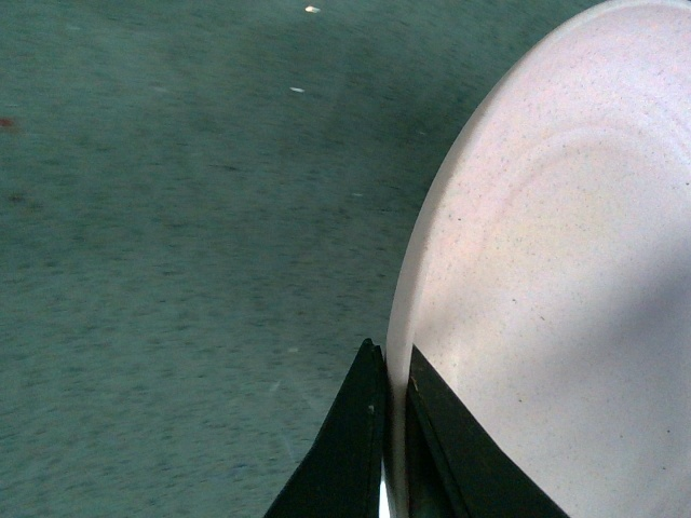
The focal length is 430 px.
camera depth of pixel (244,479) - 23.8 centimetres.
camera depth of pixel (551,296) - 13.5 centimetres.
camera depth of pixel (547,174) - 13.6 centimetres.
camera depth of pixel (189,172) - 25.7 centimetres.
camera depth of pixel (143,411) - 23.3 centimetres.
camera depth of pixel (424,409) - 7.6 centimetres.
